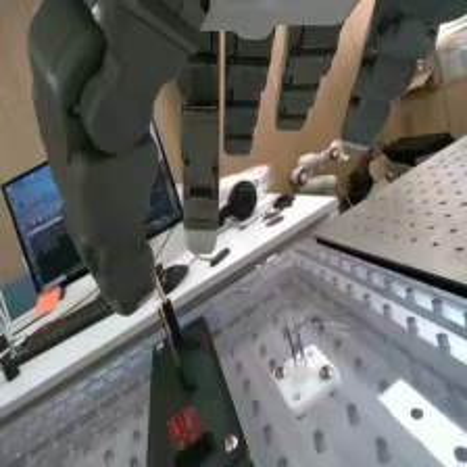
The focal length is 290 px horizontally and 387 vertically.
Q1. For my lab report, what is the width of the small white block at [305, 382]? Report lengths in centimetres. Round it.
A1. About 4 centimetres, judging by the image.

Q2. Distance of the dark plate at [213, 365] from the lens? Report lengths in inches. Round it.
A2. It's roughly 11 inches from the lens.

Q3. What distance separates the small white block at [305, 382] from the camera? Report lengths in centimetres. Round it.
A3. 20 centimetres.

